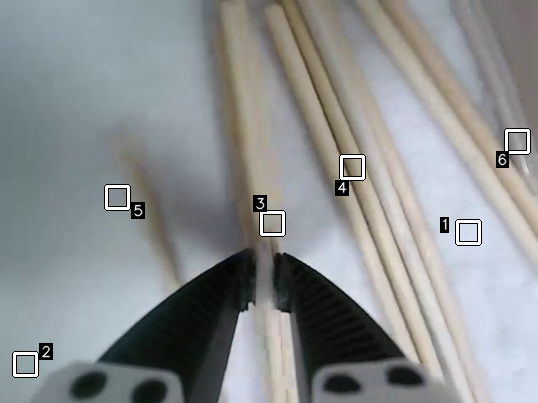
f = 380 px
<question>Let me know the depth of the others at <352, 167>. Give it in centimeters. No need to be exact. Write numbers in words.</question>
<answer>Fifteen centimetres.</answer>
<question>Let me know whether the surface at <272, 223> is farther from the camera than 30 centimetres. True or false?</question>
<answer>False.</answer>
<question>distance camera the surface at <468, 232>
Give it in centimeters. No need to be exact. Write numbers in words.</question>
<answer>Sixteen centimetres.</answer>
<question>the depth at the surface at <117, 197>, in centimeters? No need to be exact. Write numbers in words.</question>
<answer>Fifteen centimetres.</answer>
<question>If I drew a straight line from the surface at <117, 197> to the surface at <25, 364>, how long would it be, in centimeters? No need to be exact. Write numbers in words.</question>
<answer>Nine centimetres.</answer>
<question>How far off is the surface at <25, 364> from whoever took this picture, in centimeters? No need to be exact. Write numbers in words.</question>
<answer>Seventeen centimetres.</answer>
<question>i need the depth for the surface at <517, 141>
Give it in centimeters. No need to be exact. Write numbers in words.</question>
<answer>Fifteen centimetres.</answer>
